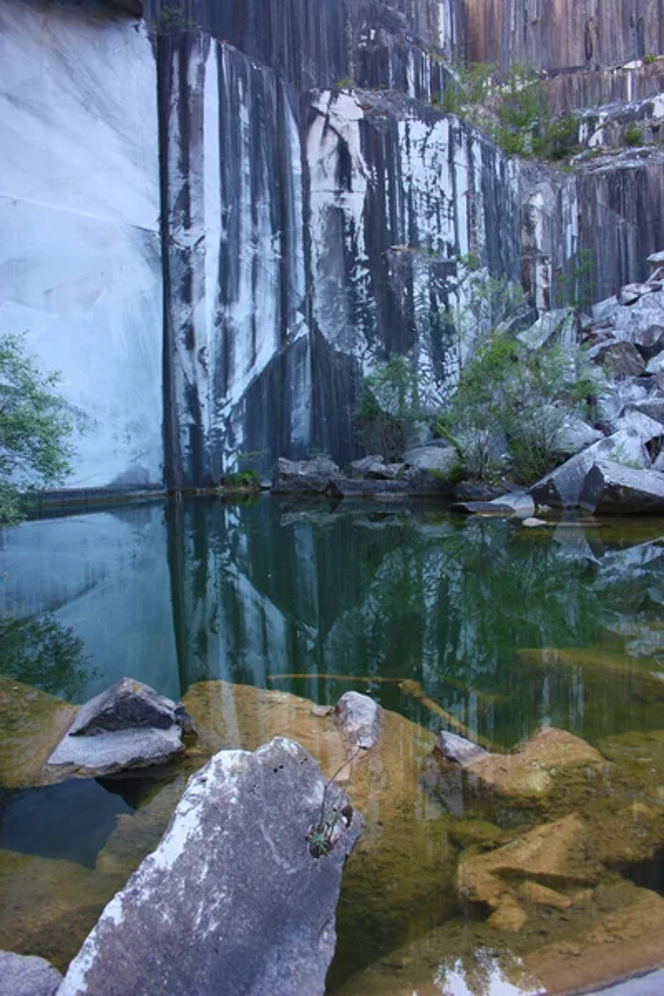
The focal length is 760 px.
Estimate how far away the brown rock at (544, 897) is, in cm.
196.5
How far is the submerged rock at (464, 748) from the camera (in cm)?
284.4
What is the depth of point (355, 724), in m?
3.154
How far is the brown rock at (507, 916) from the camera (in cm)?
187.9
